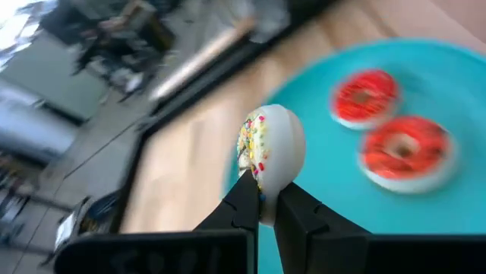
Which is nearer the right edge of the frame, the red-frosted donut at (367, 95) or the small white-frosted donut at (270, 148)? The red-frosted donut.
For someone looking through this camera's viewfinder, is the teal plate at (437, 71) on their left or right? Right.
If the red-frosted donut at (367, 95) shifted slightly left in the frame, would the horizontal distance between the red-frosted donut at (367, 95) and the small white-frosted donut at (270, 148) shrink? Yes.
